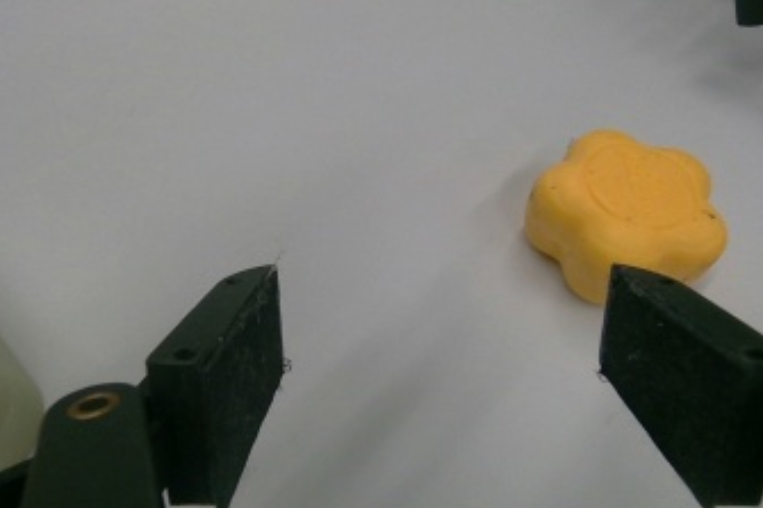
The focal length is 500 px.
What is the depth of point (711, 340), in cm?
7.2
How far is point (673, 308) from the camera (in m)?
0.082
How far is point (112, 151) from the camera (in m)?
0.217
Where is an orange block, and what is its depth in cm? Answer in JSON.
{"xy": [627, 212], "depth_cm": 16.1}
